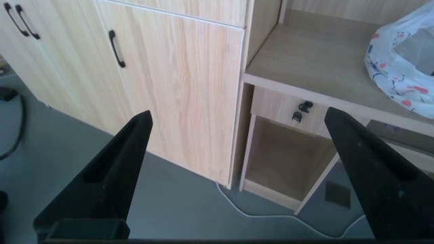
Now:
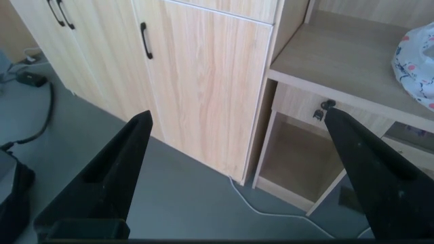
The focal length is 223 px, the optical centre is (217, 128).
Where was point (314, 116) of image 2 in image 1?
[293, 118]
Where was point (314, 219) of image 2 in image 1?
[302, 217]
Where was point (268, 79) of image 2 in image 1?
[245, 83]
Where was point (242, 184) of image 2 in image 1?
[229, 188]
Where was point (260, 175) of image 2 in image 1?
[245, 178]
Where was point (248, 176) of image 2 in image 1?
[234, 180]
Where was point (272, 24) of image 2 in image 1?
[243, 27]
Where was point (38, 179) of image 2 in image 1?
[12, 200]
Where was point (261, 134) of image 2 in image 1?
[243, 137]
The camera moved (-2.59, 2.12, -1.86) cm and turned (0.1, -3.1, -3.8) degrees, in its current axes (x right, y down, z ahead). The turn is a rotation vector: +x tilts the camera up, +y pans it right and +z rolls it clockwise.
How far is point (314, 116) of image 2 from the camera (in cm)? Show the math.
In image 1: (293, 118)
Lens distortion: small
Corrected for the turn = (293, 118) rotated by (-0.1, 3.1, 3.8) degrees = (307, 124)
Disparity in y = 124 − 116 = 8 px, too small to triangulate
Depth ≈ 57.9 cm
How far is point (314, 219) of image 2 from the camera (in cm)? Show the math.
In image 1: (302, 217)
Lens distortion: small
Corrected for the turn = (302, 217) rotated by (-0.1, 3.1, 3.8) degrees = (310, 225)
Disparity in y = 225 − 219 = 6 px, too small to triangulate
Depth ≈ 98.3 cm
